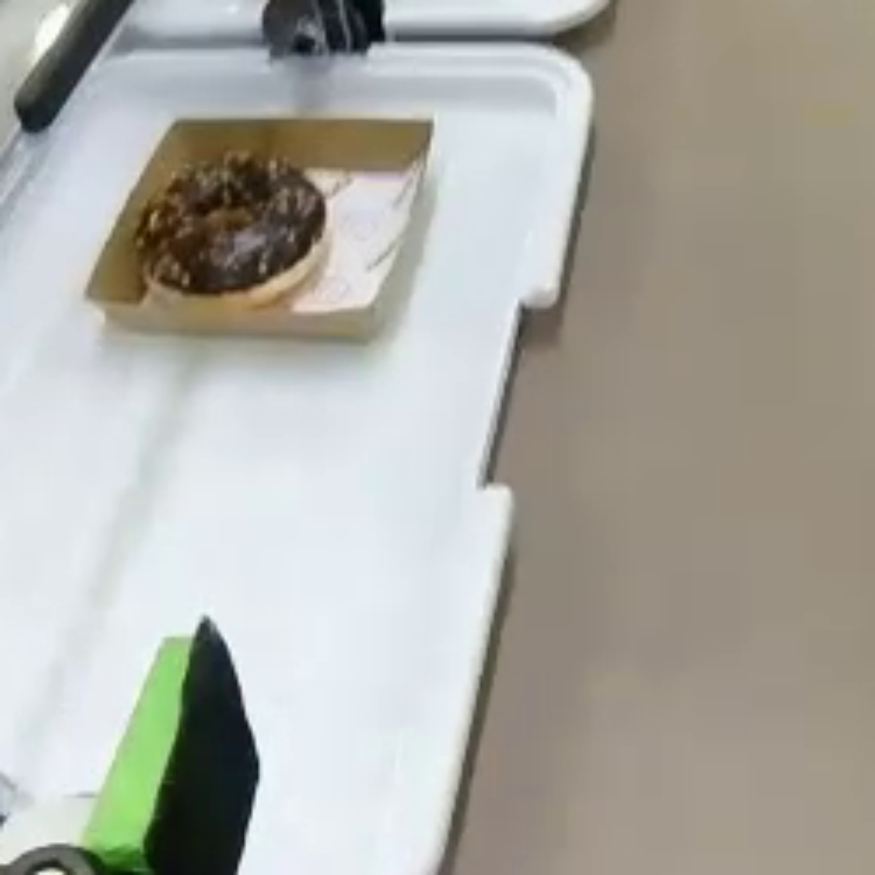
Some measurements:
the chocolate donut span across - 0.090 m
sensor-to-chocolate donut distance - 0.583 m
